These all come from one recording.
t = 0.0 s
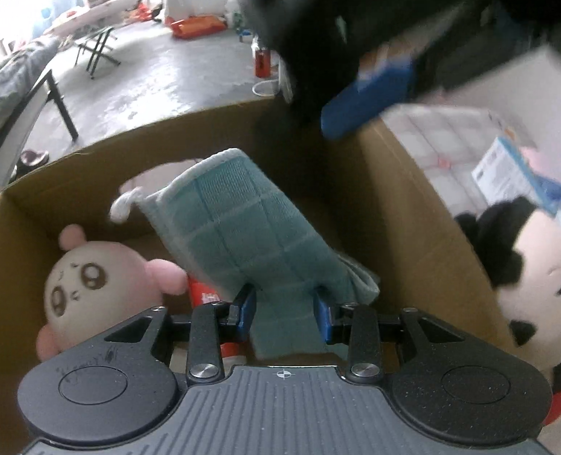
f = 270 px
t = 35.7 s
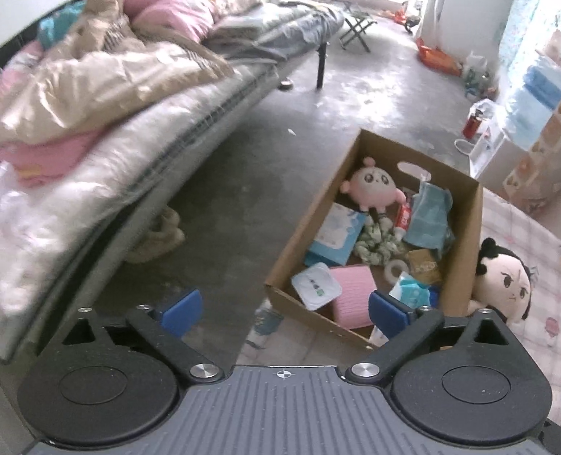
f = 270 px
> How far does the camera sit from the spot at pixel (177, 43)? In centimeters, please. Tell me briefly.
61.7 cm or so.
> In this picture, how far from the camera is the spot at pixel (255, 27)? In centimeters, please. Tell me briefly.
The spot at pixel (255, 27) sits about 68.6 cm away.
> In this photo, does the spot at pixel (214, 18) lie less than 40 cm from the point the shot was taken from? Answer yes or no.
No.
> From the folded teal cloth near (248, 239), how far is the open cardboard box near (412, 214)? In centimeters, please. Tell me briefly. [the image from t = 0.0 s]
Approximately 8.1 cm.
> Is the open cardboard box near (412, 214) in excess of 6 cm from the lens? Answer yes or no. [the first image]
Yes.
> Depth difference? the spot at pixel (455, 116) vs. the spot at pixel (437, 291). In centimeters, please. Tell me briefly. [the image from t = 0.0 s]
By about 22.3 cm.
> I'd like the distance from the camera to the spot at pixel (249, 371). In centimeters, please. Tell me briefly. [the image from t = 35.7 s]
It's 6.2 cm away.
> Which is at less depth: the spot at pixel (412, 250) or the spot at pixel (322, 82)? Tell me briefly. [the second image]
That would be the spot at pixel (412, 250).
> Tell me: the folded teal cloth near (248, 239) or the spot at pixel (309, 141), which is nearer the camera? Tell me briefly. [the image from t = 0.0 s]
The folded teal cloth near (248, 239) is nearer.
